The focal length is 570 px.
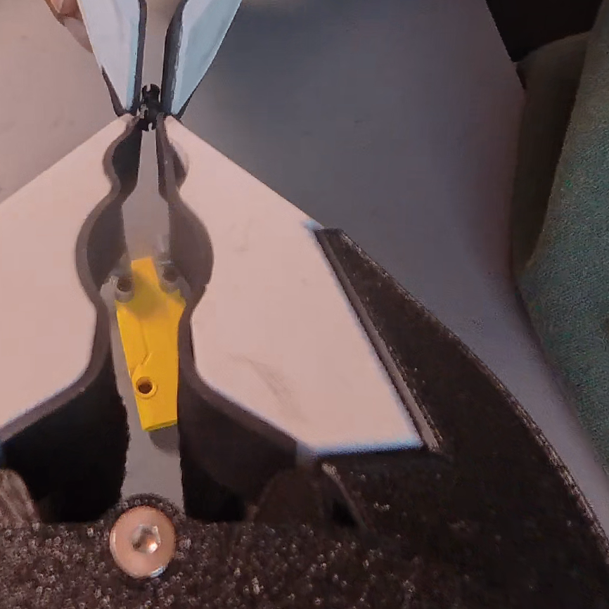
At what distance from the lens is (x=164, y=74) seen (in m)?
0.139

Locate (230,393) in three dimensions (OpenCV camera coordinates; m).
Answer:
(-0.010, 0.010, 0.074)

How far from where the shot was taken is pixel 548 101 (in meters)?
0.276

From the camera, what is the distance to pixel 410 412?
78 mm

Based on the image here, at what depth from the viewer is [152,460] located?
0.601 ft

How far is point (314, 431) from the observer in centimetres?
7.3

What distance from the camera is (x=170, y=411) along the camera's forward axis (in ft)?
0.602

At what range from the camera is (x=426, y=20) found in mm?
298

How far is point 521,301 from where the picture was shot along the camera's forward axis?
24.1cm

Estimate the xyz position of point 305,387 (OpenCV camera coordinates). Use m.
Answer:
(-0.001, 0.010, 0.077)

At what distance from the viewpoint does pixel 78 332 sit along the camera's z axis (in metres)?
0.075
